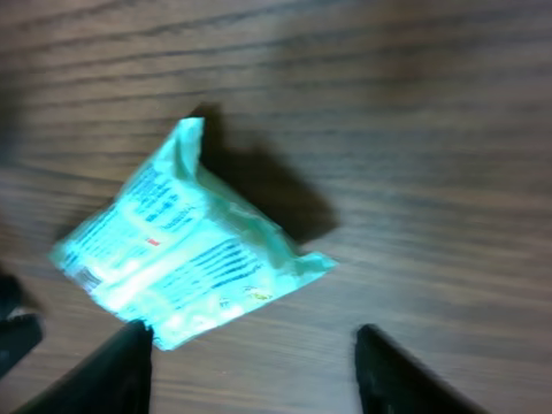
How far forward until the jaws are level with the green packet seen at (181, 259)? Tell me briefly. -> The approach-axis offset between the TCP and the green packet seen at (181, 259) is 5.4 centimeters.
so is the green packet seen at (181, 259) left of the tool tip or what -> Yes
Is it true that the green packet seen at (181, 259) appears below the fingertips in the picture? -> No.
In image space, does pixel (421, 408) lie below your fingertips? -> Yes.
